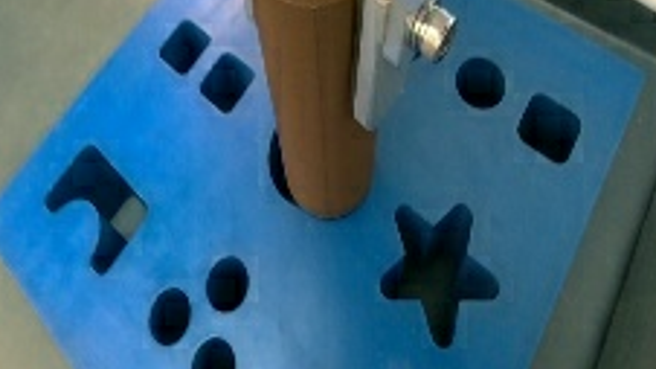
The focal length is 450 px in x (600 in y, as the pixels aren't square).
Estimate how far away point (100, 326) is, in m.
0.196
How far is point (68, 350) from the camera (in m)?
0.194
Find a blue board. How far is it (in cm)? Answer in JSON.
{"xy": [503, 152], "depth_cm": 20.1}
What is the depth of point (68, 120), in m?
0.241
